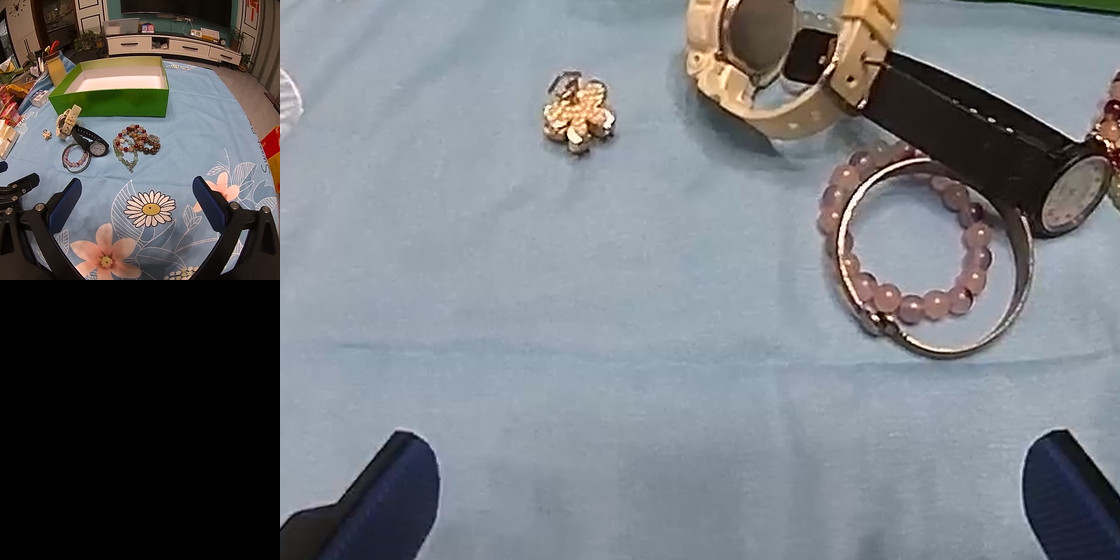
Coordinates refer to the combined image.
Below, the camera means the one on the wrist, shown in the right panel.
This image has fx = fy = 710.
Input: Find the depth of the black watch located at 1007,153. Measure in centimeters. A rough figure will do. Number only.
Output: 19
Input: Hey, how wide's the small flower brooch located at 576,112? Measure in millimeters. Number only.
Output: 24
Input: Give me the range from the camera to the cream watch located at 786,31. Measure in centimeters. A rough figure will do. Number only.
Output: 22
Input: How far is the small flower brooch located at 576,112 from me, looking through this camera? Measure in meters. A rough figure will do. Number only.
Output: 0.21
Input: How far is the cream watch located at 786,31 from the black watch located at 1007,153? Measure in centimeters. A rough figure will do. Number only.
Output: 8
